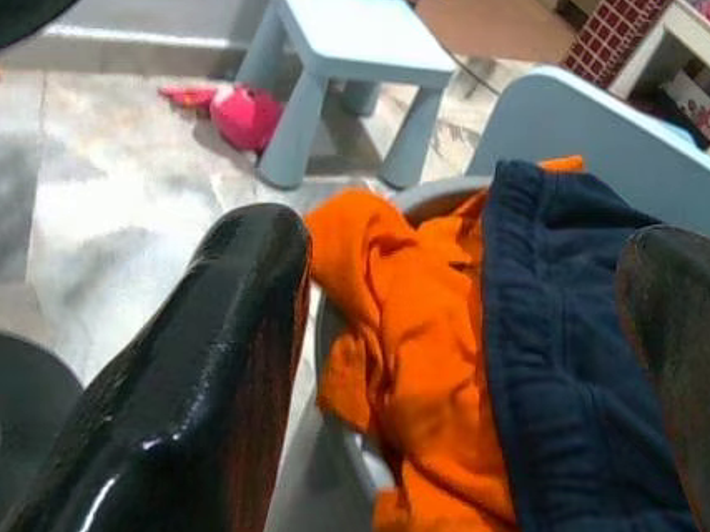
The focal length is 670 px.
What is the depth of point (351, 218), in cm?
33.3
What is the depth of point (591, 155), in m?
0.531
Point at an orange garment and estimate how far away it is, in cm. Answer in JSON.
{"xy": [406, 369], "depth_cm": 29.2}
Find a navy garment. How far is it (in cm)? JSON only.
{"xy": [609, 531], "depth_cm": 24.6}
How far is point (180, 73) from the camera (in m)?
1.353
